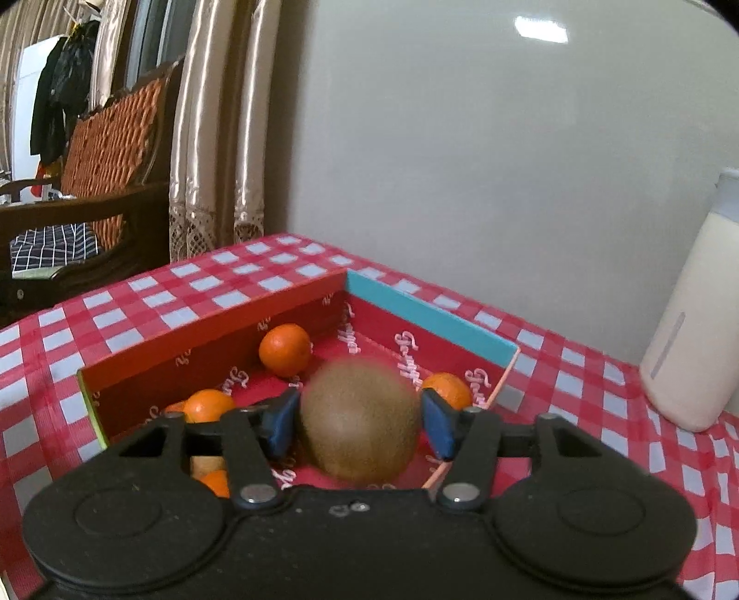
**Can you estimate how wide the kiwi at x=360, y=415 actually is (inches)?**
1.7

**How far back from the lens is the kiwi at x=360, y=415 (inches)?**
4.2

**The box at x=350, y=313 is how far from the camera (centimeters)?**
31.1

